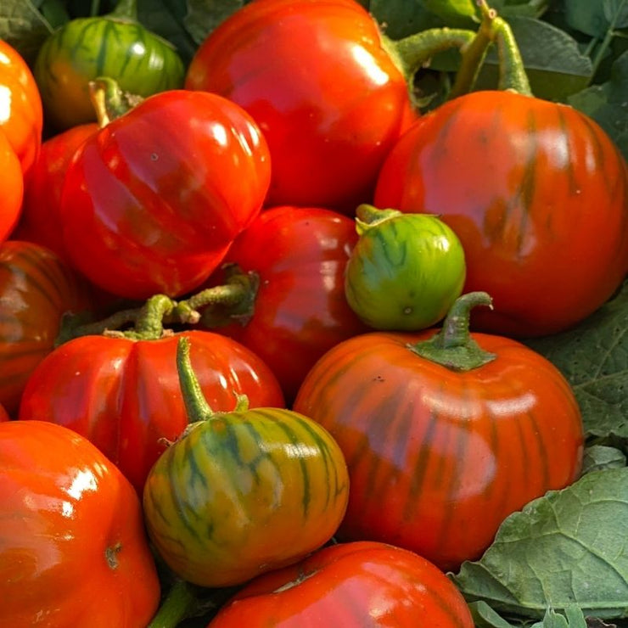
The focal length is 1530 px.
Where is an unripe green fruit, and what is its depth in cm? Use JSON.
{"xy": [403, 270], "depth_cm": 35.0}
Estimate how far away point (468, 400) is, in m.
0.335
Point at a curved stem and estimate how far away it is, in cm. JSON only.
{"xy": [456, 338], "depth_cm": 35.0}
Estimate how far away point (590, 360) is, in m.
0.395
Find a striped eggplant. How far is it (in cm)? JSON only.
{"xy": [443, 433], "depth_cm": 33.1}
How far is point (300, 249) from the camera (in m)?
0.383
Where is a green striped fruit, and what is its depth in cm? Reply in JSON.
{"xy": [243, 491], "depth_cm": 29.6}
